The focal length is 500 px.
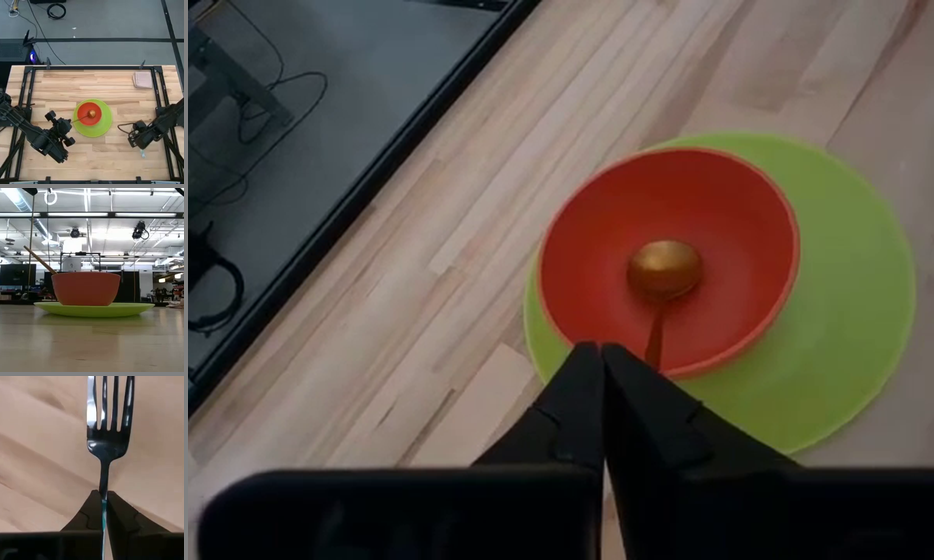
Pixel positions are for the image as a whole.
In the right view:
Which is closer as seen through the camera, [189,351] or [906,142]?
[906,142]

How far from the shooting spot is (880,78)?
397 mm

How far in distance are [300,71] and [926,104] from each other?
3.16m

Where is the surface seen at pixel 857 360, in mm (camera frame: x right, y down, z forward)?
(174, 47, 294)

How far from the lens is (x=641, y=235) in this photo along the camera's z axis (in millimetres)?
365

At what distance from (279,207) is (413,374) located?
2.17 meters

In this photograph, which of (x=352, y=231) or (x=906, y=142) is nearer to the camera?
(x=906, y=142)

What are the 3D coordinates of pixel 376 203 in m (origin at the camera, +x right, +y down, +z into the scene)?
(-0.203, -0.084, 0.551)

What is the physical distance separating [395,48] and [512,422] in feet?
8.76

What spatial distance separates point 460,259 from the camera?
465 mm

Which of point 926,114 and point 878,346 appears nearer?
point 878,346

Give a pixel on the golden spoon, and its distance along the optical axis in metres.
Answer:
[665, 268], 0.341 metres

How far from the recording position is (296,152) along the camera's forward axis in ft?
7.87

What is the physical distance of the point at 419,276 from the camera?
473 mm

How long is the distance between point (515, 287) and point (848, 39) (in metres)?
0.35

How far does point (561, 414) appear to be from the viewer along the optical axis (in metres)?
0.07

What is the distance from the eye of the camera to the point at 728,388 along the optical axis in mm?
318

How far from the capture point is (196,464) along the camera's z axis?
0.46m
